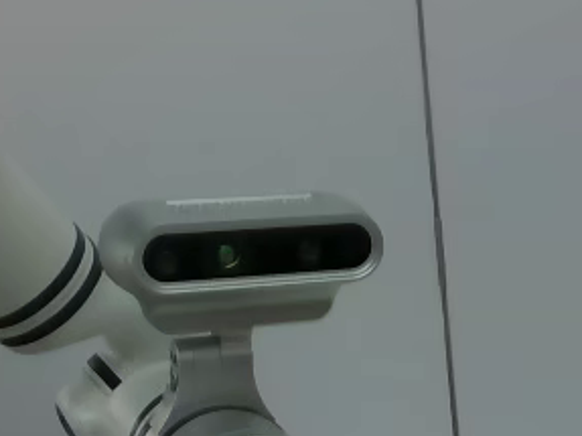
Depth to the spot at (522,37), please. Roughly is fine.
810 mm

Depth of the spot at (388,78) from the viewer? Roughly is fine.
805 mm

For this image, determine the depth of the spot at (301,159). Roughly is fine.
804 mm

Say whether the spot at (420,155) is located less than 2000 mm from the camera that shot this. Return a boolean.
true

Depth reading at the spot at (422,329)? Roughly is fine.
811 mm

